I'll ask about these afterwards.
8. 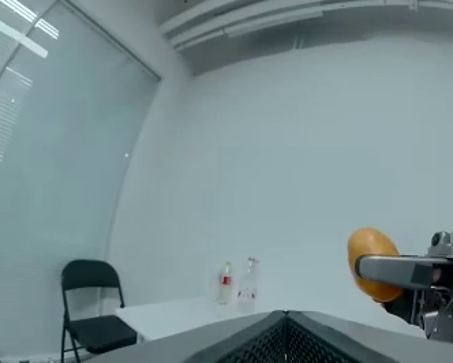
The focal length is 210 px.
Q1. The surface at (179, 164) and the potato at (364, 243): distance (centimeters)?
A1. 169.5 centimeters

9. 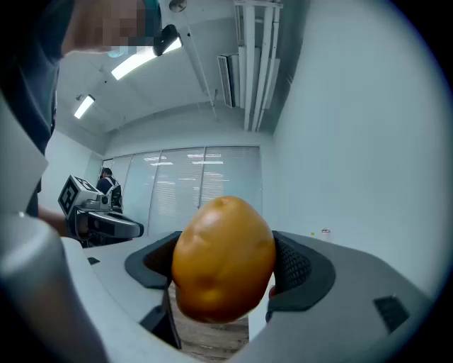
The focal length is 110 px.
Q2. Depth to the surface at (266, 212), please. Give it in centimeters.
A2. 170.9 centimeters

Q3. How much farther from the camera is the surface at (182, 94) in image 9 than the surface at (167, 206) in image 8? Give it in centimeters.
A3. 27.8 centimeters

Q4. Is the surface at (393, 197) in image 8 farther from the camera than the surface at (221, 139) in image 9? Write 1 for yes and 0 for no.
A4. 0

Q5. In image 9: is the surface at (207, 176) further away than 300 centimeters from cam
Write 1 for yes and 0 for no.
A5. 0

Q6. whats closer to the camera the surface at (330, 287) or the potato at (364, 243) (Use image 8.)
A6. The potato at (364, 243)

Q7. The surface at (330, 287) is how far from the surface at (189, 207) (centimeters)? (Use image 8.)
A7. 108.8 centimeters

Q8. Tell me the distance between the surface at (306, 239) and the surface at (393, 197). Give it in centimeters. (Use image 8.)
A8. 49.6 centimeters

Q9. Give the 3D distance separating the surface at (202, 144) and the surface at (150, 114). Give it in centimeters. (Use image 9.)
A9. 249.5 centimeters

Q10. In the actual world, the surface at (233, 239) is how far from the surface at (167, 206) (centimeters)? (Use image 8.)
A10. 70.9 centimeters

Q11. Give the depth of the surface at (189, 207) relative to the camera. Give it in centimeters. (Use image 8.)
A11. 152.3 centimeters

